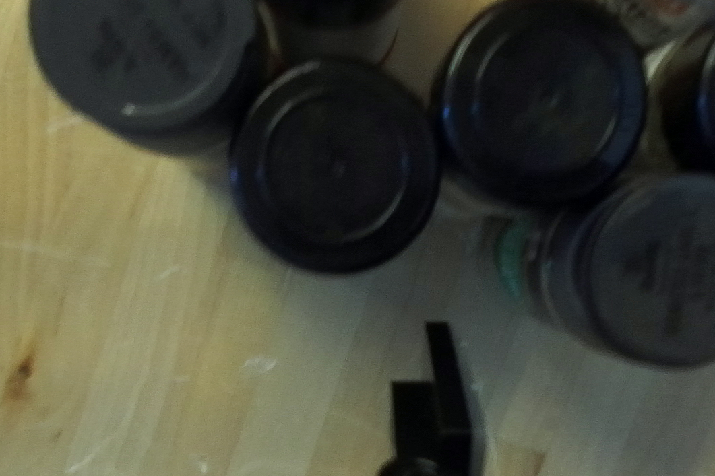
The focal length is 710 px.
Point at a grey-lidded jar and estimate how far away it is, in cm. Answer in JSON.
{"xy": [682, 273], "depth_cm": 15.0}
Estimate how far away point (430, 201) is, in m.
0.151
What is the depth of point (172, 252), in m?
0.252
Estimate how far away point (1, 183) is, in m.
0.244
